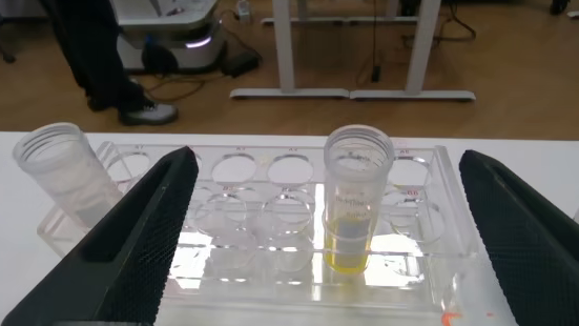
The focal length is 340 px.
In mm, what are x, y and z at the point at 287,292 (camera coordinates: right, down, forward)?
(-1, 89, 231)

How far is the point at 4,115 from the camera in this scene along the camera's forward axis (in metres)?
1.800

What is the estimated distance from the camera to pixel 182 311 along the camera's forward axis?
0.229 m

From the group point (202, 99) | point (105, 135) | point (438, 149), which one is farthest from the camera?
point (202, 99)

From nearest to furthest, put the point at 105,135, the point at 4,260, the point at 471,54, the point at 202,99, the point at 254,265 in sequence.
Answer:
the point at 254,265 → the point at 4,260 → the point at 105,135 → the point at 202,99 → the point at 471,54

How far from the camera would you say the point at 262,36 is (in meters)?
2.288

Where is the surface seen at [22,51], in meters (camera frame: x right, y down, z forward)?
(-1.793, -0.751, 2.376)

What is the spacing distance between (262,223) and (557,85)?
6.648ft

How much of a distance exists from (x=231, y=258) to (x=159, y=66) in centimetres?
192.4

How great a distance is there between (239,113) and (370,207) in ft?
5.006

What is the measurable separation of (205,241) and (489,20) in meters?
2.652

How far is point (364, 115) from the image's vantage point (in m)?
1.573

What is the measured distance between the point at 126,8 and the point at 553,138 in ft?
6.946

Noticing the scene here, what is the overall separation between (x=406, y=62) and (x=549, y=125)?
78.1 centimetres

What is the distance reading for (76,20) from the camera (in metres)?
1.268

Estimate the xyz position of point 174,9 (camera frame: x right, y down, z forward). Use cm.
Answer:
(-62.6, -83.7, 191.7)

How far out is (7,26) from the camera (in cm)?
273.0

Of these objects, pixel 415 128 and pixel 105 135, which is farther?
pixel 415 128

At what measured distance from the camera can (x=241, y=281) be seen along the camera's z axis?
0.240 meters

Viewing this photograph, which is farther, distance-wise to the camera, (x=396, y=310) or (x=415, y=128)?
(x=415, y=128)

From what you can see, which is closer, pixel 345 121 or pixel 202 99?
pixel 345 121

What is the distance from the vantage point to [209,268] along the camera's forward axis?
0.805 ft

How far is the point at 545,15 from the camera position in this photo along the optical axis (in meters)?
2.244
